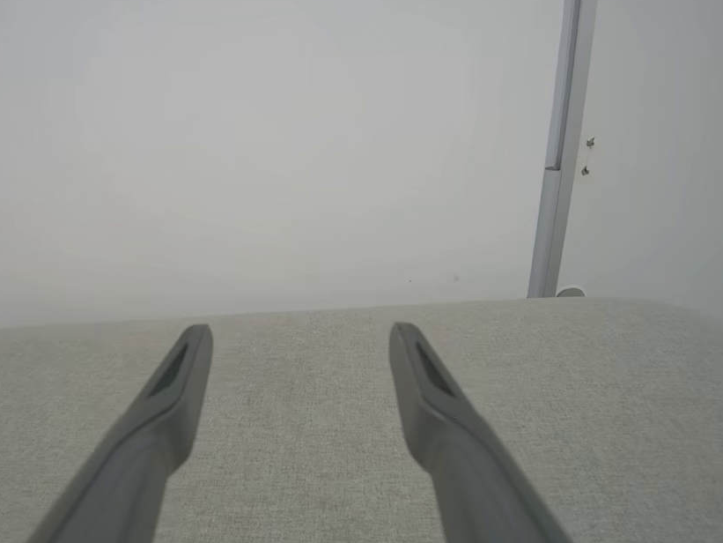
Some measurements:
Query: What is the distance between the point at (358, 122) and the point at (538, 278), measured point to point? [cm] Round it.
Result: 36 centimeters
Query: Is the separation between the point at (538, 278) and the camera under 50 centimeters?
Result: no
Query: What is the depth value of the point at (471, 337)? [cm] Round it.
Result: 43 centimeters
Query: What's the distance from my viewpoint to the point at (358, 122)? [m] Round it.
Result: 0.55 meters
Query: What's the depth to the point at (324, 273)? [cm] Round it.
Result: 64 centimeters
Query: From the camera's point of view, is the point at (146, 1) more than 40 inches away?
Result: no
